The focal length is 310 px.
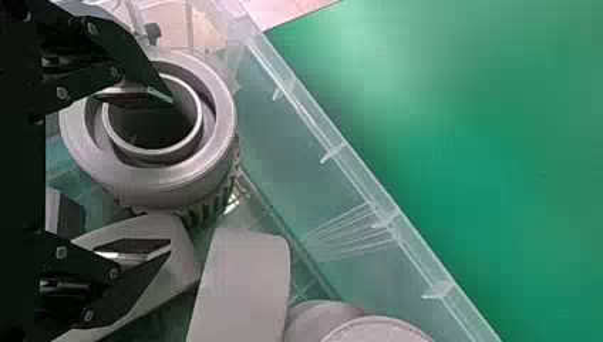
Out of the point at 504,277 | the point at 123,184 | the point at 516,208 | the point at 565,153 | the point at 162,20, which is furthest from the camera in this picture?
the point at 565,153

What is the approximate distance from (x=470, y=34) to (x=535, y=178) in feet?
0.756

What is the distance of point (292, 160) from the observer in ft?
0.708

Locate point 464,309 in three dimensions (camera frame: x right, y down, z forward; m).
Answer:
(0.086, 0.072, 0.162)

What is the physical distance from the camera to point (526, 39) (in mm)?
480

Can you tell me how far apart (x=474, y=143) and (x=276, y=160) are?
0.998 feet

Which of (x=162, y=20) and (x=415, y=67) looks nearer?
(x=162, y=20)

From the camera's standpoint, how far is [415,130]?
1.279ft

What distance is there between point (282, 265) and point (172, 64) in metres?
0.146

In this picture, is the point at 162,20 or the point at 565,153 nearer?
the point at 162,20

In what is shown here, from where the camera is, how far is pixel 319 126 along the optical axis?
0.581ft

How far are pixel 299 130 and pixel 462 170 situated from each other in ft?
0.951

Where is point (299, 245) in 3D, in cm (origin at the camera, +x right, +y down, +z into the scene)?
(-0.3, 6.7, 28.7)

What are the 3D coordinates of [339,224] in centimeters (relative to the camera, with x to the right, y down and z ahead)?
(2.5, 3.5, 21.1)

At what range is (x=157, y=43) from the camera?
21.8cm

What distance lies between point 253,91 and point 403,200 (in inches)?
8.97

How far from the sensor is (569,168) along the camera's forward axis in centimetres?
44.6

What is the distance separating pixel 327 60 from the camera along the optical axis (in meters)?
0.386

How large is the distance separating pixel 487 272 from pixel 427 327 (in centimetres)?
21.8

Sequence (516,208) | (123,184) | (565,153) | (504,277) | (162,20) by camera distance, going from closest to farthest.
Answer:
(123,184), (162,20), (504,277), (516,208), (565,153)

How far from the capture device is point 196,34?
21.6 cm

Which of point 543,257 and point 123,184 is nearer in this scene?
point 123,184

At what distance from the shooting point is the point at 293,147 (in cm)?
20.5
